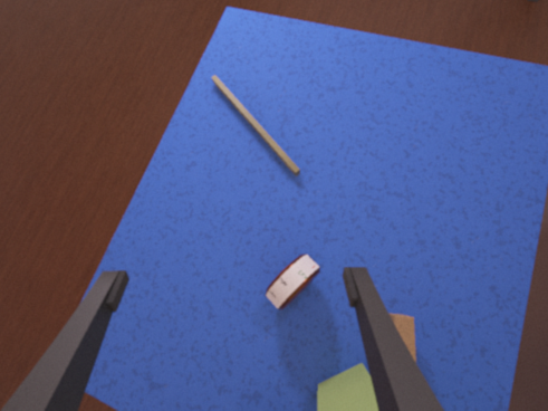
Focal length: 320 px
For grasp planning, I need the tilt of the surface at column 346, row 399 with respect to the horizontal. ~90°
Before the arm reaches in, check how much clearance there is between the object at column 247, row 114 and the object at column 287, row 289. ~0.142 meters
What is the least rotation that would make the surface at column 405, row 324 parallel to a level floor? ~0°
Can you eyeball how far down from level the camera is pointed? ~73°
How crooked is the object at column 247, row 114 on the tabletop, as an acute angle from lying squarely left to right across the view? ~52°
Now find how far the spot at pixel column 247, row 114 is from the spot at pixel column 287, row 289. ~0.326 meters
